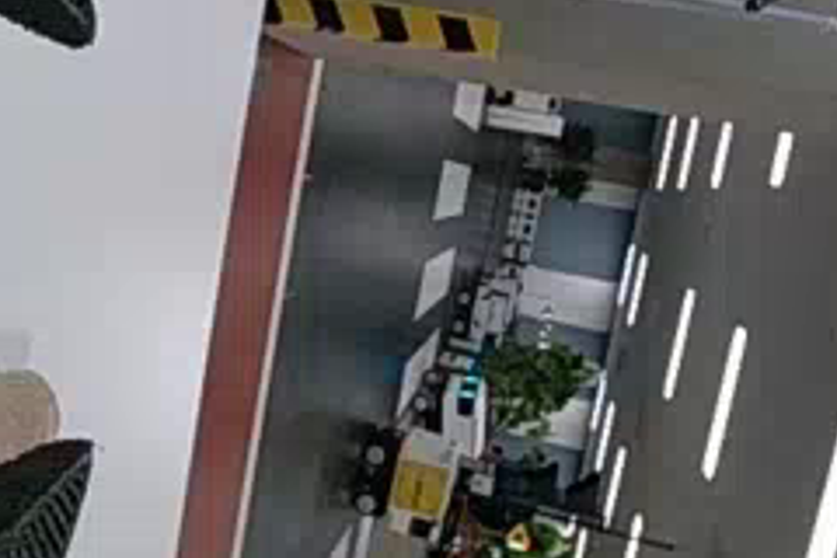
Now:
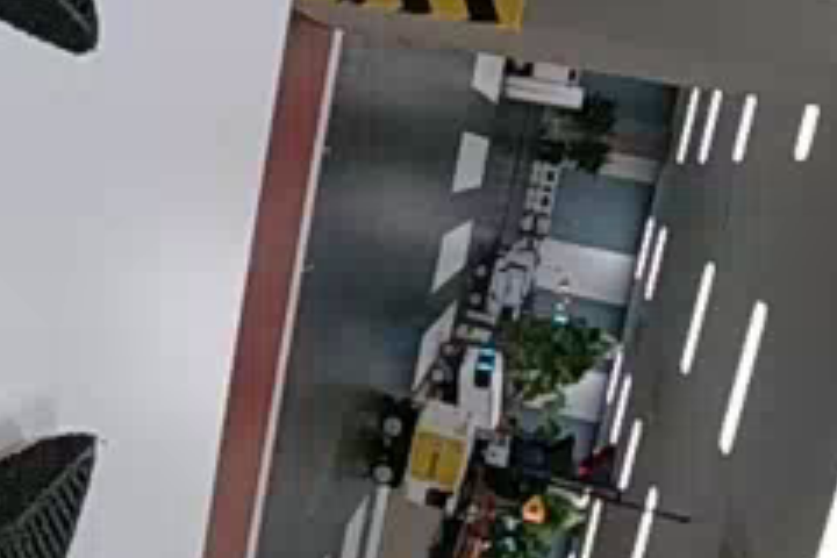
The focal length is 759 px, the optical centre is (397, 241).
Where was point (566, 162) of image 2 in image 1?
[547, 189]
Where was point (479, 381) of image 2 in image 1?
[462, 409]
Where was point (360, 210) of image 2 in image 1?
[342, 238]
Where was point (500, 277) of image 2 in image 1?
[483, 304]
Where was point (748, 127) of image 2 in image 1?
[724, 154]
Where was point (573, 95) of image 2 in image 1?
[553, 123]
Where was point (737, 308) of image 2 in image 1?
[718, 334]
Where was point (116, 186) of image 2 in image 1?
[80, 201]
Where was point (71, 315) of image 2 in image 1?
[33, 327]
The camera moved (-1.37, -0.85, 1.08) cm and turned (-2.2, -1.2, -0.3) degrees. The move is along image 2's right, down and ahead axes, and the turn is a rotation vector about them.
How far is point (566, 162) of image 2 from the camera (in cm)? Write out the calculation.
Same point in image 1: (547, 189)
Lens distortion: small
With the camera's turn undone = (547, 189) rotated by (2.2, 1.2, 0.3) degrees = (564, 160)
Disparity in x = 564 - 566 = -2 px, too small to triangulate
Estimated depth ≈ 1349.7 cm
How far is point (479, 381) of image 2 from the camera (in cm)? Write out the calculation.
Same point in image 1: (462, 409)
Lens distortion: small
With the camera's turn undone = (462, 409) rotated by (2.2, 1.2, 0.3) degrees = (477, 379)
Disparity in x = 477 - 479 = -2 px, too small to triangulate
Estimated depth ≈ 748.9 cm
